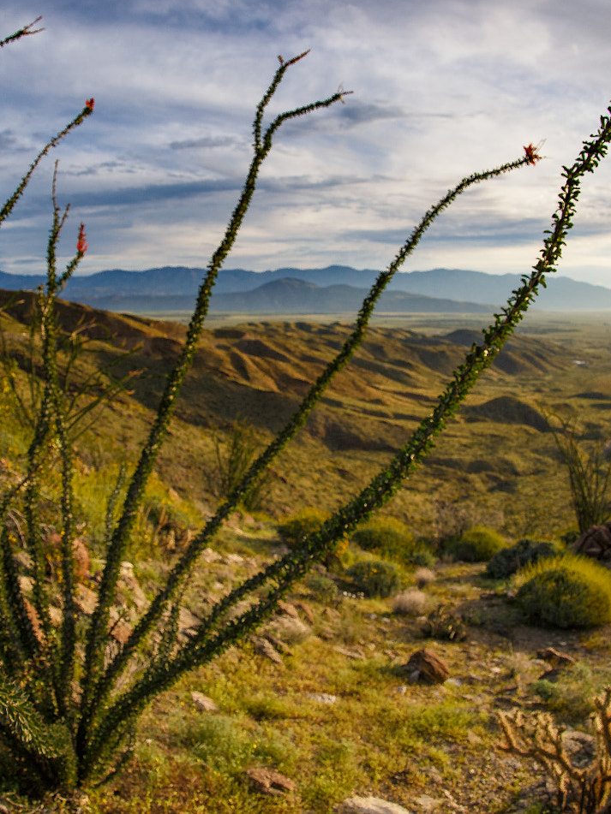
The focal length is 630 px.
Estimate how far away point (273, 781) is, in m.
4.000
